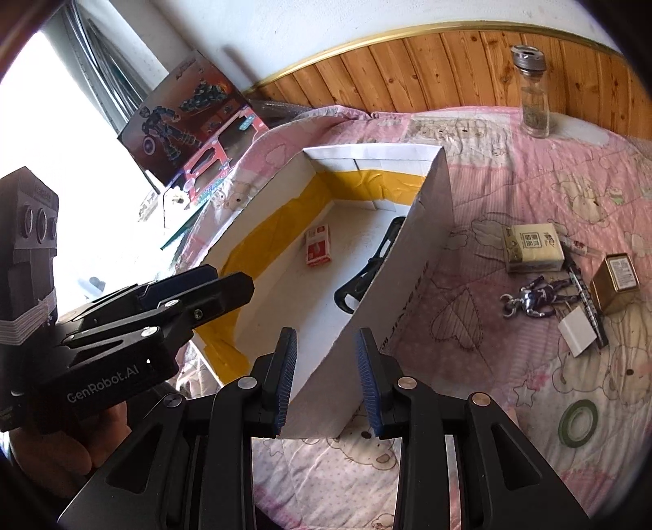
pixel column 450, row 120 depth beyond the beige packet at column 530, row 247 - 24.0 centimetres
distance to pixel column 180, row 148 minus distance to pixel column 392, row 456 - 55.0 centimetres
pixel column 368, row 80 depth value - 52.1 centimetres
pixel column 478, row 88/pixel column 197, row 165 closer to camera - Pixel column 478, row 88
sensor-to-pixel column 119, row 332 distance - 7.4 centimetres
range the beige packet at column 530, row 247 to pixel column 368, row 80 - 58.2 centimetres
